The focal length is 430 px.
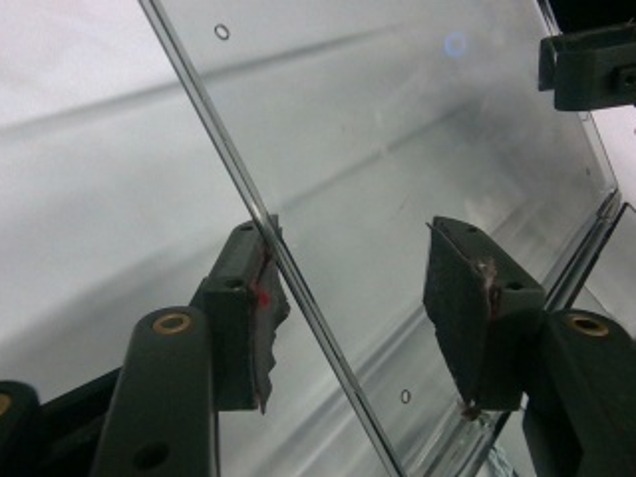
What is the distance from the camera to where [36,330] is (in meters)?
0.117

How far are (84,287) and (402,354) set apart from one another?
0.105 metres

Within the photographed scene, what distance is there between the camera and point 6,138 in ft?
0.450

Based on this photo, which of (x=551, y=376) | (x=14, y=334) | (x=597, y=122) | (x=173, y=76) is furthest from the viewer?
(x=597, y=122)

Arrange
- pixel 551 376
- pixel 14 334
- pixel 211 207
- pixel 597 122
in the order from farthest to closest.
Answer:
pixel 597 122 → pixel 211 207 → pixel 14 334 → pixel 551 376

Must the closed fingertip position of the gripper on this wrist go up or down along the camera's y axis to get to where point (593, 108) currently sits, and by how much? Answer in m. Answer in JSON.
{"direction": "up", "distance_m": 0.059}

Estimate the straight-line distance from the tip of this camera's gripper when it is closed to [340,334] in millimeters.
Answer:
35

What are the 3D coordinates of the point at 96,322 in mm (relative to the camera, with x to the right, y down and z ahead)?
(-64, 24, 124)

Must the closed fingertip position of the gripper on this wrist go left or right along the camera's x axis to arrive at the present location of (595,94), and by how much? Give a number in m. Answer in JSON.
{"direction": "right", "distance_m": 0.099}

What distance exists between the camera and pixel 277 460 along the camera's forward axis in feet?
0.419

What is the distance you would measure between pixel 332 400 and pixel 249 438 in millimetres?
29

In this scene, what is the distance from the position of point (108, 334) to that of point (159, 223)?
0.133 ft

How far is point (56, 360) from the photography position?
11.5 centimetres

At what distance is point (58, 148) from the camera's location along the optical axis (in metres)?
0.143

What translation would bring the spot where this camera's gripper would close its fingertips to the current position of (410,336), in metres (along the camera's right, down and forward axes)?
(0.025, 0.028, 0.043)

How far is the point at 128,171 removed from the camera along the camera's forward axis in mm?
150

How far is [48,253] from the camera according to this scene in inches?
5.00

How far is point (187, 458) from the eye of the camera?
0.046 metres

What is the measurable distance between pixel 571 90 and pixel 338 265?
11.8 centimetres

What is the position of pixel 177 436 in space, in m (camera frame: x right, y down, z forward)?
(-0.016, 0.022, 0.048)

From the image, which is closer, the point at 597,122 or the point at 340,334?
the point at 340,334

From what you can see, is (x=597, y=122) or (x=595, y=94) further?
(x=597, y=122)

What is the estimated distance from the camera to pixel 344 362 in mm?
137

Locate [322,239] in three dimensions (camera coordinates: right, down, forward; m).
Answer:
(0.002, 0.000, 0.146)

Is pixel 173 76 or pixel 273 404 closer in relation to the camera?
pixel 273 404

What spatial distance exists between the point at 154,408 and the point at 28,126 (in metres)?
0.132

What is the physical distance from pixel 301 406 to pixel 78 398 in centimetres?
8.6
